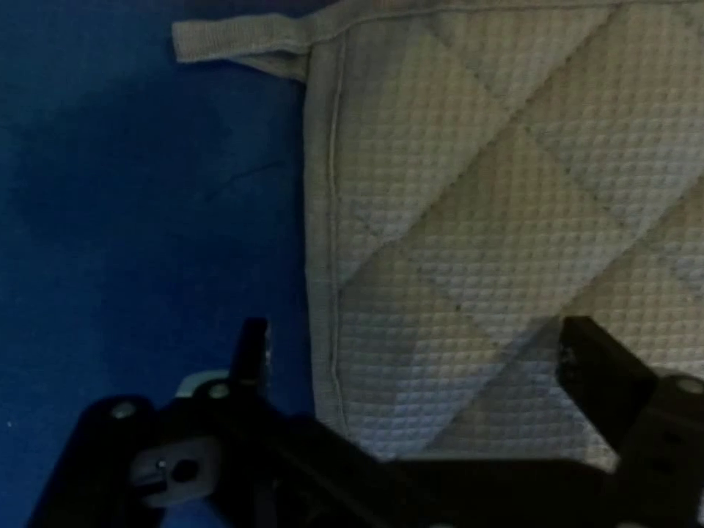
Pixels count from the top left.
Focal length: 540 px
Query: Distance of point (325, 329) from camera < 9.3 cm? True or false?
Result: False
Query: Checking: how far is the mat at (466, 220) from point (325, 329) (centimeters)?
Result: Approximately 5.7 cm
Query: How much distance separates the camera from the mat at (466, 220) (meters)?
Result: Approximately 0.170 m
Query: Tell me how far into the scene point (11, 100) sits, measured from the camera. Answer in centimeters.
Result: Approximately 16.3 cm
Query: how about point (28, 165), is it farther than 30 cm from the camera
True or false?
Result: False
